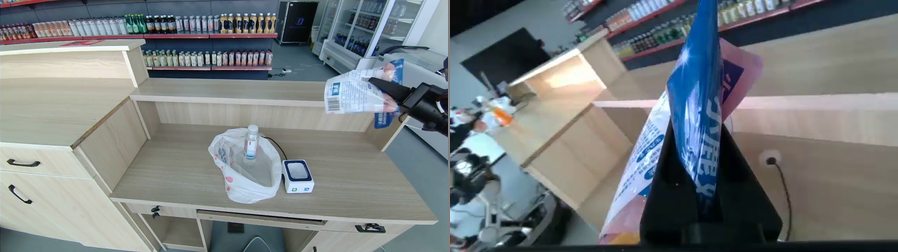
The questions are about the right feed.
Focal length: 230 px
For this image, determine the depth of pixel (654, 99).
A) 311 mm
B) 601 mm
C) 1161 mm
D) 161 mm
B) 601 mm

